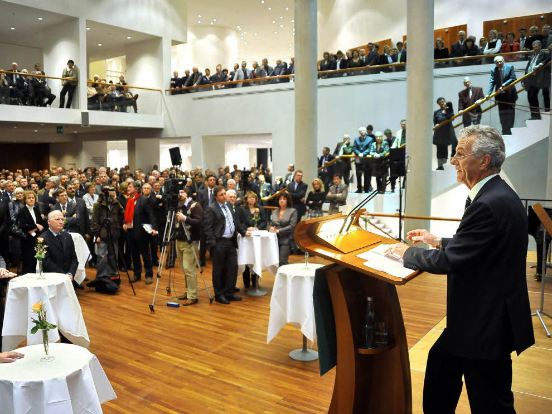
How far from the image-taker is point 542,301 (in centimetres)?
534

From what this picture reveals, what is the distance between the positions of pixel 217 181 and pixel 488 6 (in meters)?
10.8

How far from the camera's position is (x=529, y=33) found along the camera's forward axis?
13.5 meters

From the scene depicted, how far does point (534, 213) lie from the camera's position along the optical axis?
22.2ft

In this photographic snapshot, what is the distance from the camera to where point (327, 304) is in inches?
105

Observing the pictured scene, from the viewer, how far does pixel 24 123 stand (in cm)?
1545

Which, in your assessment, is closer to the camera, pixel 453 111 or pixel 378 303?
pixel 378 303

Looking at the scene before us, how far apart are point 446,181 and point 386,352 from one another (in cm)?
831

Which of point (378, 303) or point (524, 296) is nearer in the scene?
point (524, 296)

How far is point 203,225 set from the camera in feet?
21.8

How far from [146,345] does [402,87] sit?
34.6 ft

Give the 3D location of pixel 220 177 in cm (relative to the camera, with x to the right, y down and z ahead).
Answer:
(-165, -87, 1477)

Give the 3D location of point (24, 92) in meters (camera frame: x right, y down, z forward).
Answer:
(-7.30, -3.31, 14.38)

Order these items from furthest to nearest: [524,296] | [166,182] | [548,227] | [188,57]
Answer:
[188,57]
[166,182]
[548,227]
[524,296]

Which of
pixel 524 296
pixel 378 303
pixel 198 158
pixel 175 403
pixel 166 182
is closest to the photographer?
pixel 524 296

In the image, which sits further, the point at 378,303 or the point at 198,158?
the point at 198,158

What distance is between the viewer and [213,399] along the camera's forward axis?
387 centimetres

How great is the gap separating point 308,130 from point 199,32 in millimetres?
14201

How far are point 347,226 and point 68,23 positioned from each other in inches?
672

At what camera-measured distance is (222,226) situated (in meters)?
6.58

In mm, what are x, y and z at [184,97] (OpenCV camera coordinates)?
(-3316, -3984, 18069)

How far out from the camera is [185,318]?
5990 mm

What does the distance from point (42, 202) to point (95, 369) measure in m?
5.69
